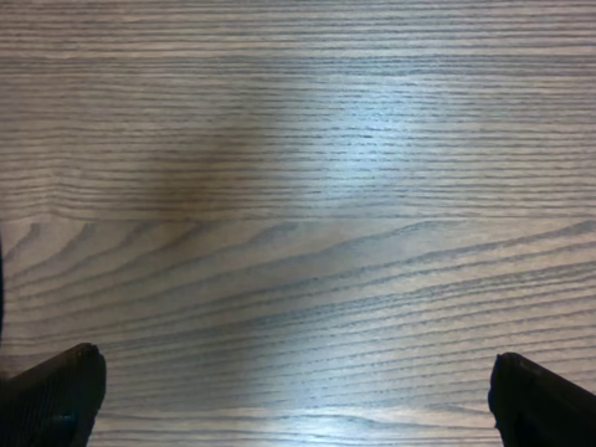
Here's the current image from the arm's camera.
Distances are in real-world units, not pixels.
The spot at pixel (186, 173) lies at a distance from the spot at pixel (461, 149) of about 16 cm.
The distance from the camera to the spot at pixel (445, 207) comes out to 24 cm.
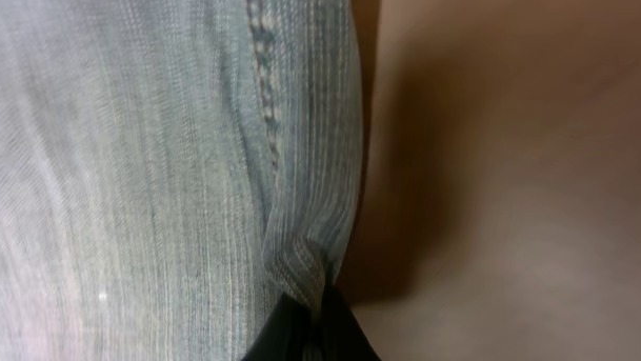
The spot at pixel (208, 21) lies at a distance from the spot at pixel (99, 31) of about 4 cm.
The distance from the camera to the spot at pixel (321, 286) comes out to 9 cm.
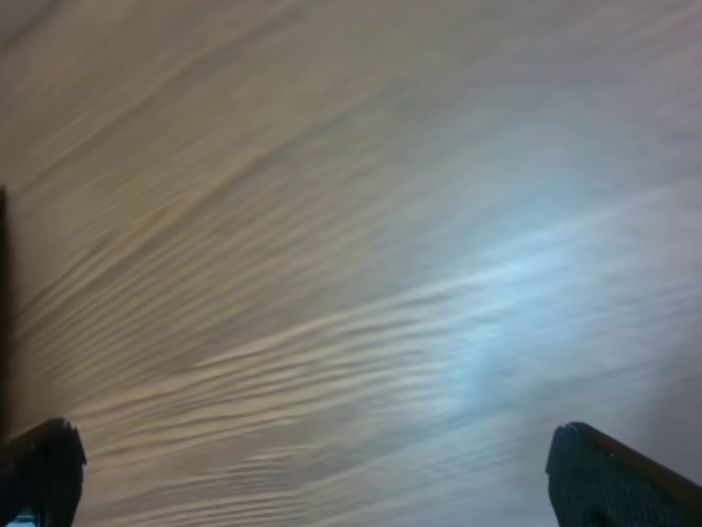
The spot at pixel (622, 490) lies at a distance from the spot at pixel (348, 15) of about 33 cm.
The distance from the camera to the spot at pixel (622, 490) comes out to 8 cm.
